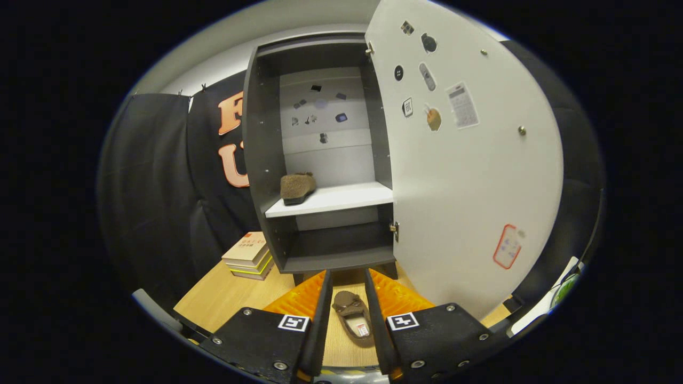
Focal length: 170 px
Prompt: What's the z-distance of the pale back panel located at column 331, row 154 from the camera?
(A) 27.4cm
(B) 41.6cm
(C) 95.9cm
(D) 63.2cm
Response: D

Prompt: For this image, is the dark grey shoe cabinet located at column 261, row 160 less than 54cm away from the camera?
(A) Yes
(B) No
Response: A

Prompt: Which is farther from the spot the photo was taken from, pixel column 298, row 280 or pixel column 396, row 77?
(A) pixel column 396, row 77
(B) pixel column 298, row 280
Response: B

